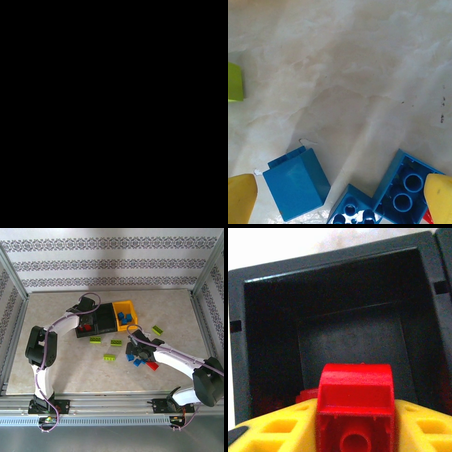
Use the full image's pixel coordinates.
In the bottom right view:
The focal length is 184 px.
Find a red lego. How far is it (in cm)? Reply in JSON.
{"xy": [354, 403], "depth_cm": 7.8}
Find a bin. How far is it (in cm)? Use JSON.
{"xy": [265, 298], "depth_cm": 12.0}
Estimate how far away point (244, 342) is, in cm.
9.8
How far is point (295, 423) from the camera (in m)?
0.07
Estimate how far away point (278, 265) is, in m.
0.10
